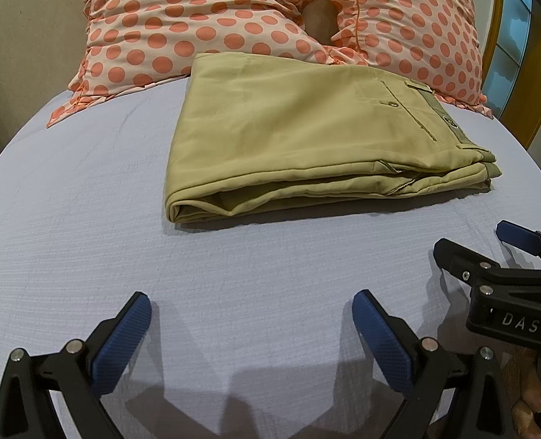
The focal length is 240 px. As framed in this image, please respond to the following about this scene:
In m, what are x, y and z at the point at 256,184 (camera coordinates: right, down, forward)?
(-0.007, -0.018, 0.126)

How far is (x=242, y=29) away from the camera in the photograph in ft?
0.891

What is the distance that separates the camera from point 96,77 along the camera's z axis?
0.799 feet

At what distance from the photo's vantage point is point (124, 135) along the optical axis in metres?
0.196

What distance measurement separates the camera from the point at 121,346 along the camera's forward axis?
0.069 m

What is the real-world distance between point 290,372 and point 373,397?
44mm

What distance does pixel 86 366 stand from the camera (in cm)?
4.9

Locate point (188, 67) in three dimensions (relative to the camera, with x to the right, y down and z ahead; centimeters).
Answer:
(-11.0, -21.6, 27.7)

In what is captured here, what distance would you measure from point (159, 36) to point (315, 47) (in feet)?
0.788

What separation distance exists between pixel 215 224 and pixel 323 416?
0.118 meters

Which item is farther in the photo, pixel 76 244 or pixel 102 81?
pixel 102 81

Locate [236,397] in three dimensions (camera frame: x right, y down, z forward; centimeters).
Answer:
(-1.3, 7.7, 8.3)

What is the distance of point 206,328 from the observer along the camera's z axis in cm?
10.2

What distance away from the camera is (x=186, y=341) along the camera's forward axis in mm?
97

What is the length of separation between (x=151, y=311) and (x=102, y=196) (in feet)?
0.336

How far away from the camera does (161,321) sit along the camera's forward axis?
102 millimetres

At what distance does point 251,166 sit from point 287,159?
2.0 centimetres

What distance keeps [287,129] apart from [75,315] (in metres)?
0.187

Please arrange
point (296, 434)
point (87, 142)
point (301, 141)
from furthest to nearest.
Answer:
point (87, 142)
point (301, 141)
point (296, 434)

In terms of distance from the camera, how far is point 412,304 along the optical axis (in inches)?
4.48

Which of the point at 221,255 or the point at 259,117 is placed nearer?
the point at 221,255

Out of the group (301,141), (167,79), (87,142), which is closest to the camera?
(301,141)

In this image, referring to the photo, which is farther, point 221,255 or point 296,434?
point 221,255
